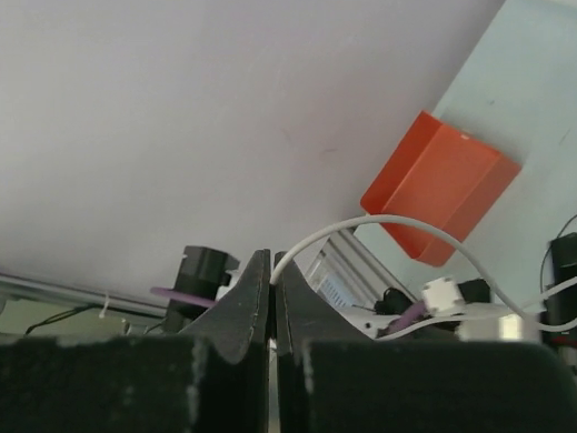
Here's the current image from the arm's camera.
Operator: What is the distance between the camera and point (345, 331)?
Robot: 79 mm
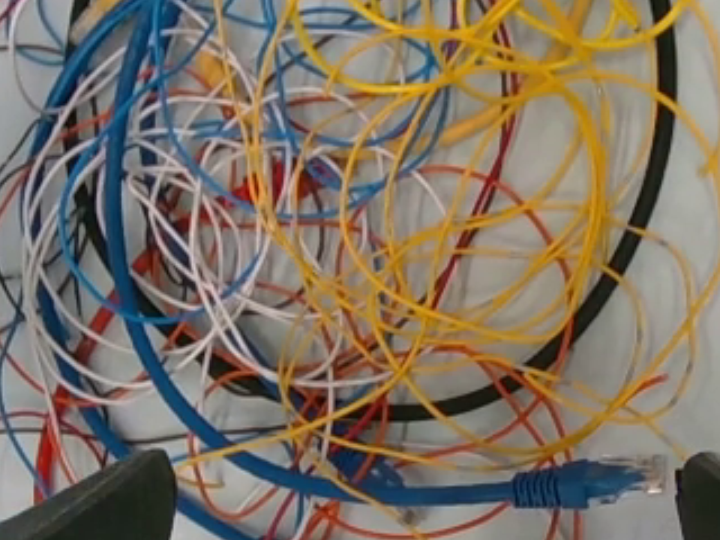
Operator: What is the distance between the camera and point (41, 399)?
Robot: 368 mm
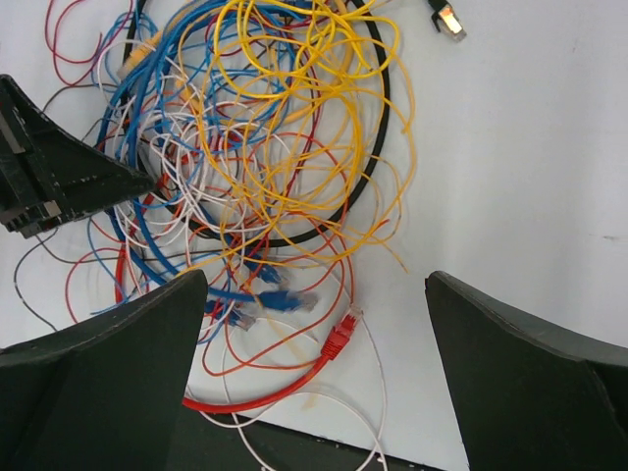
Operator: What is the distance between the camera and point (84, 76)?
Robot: 378 mm
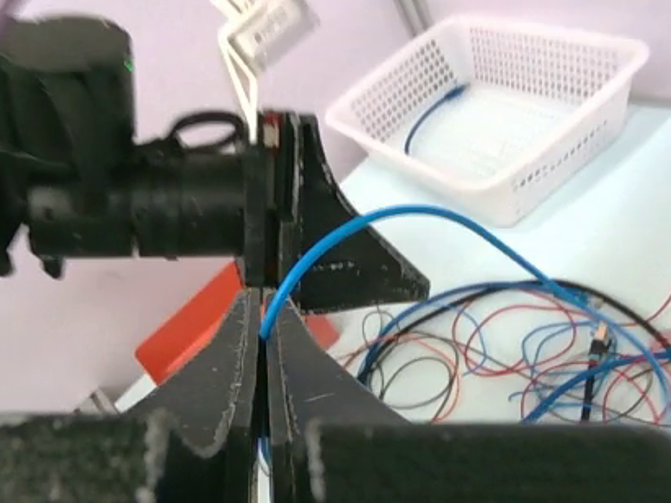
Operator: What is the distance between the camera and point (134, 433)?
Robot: 33 mm
